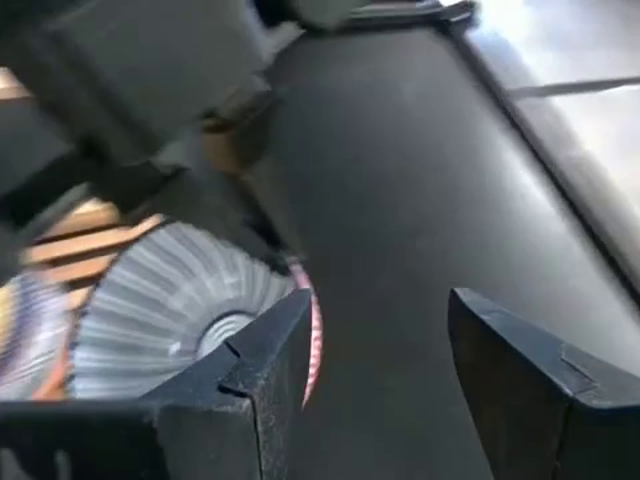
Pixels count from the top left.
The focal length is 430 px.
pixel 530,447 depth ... 6.7 centimeters.
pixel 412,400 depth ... 37.7 centimeters.
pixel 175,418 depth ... 4.0 centimeters.
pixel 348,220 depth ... 46.7 centimeters.
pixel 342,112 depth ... 55.2 centimeters.
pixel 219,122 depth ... 15.9 centimeters.
